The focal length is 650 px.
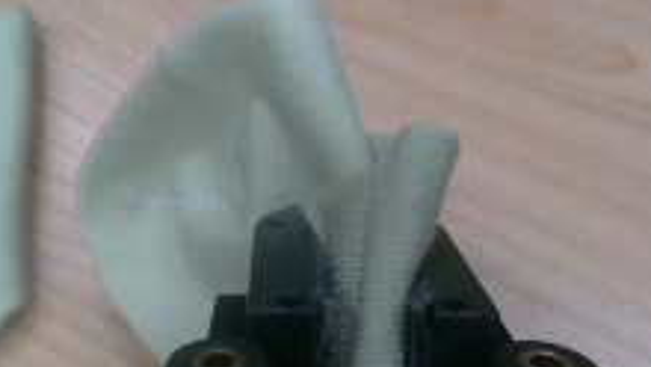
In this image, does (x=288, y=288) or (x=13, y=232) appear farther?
(x=13, y=232)

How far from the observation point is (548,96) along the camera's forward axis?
184 millimetres

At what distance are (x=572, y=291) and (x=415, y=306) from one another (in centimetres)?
8.4

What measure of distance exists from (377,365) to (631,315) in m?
0.09

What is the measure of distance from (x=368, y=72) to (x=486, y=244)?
2.35 inches

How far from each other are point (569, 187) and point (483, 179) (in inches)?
0.85

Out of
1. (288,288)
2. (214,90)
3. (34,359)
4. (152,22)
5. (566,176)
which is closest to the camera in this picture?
(288,288)

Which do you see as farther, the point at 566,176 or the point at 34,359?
the point at 566,176

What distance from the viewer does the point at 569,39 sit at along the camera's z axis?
0.20m

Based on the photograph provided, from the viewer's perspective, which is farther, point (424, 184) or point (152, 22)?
point (152, 22)

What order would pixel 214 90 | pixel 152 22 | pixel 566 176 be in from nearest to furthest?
pixel 214 90 → pixel 566 176 → pixel 152 22

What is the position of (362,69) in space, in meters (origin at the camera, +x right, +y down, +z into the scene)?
(0.010, -0.032, 0.185)

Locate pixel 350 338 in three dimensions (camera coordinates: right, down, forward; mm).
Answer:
(3, 21, 86)

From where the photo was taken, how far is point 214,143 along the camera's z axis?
10.4 centimetres

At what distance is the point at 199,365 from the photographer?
7.0 centimetres

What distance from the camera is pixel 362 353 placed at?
0.274 ft

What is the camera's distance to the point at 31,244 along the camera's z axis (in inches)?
5.90

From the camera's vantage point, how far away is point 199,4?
196mm

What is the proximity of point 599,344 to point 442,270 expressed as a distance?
77 mm

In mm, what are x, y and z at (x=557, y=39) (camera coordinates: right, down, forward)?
(67, -41, 195)

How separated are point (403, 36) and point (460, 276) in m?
0.12

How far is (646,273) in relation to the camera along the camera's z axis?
155 mm

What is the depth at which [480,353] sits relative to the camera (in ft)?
0.25
